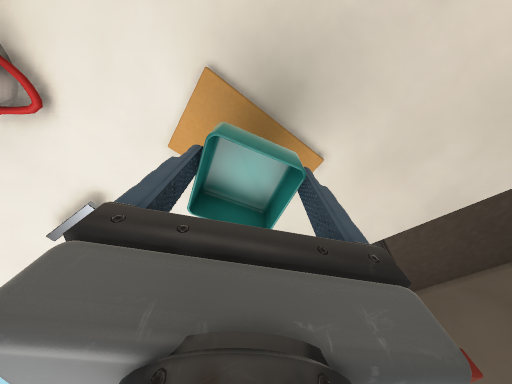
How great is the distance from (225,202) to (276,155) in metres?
0.110

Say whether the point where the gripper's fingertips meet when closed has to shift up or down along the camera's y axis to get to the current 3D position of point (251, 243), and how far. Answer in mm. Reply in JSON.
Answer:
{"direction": "down", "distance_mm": 50}

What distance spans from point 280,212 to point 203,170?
10.1cm

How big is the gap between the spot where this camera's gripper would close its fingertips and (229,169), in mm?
37

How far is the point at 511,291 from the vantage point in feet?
4.718

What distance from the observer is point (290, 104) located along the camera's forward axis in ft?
0.855

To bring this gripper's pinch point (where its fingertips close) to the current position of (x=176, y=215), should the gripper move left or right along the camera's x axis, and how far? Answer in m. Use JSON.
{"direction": "left", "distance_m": 0.029}

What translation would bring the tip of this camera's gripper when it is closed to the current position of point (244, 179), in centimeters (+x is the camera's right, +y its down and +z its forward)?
(-1.0, 1.3, 3.1)

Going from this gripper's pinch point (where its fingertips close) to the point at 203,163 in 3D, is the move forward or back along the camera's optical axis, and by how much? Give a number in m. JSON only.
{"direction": "back", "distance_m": 0.021}

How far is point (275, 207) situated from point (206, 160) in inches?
3.98

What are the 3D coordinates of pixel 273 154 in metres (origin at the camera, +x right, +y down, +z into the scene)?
(0.017, -0.036, 0.174)

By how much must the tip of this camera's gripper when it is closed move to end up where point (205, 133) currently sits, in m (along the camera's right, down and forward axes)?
(-0.071, -0.059, 0.066)

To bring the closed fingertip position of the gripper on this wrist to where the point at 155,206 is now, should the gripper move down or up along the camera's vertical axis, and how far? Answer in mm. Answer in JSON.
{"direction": "down", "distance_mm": 38}

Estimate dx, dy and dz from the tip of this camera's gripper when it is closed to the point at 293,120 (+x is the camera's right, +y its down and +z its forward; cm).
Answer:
(6.2, -7.8, 6.5)

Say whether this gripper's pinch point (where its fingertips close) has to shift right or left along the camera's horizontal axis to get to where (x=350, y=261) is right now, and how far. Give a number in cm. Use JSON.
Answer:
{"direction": "right", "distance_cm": 4.5}

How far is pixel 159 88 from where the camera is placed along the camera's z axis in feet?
0.820

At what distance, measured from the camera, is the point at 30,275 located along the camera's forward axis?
0.149ft

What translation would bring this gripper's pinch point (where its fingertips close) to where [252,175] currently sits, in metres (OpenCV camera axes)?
(0.001, 0.008, 0.028)

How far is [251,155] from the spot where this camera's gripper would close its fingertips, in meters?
0.020

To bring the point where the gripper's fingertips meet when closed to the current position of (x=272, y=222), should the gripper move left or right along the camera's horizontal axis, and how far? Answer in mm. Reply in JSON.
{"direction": "right", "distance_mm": 25}
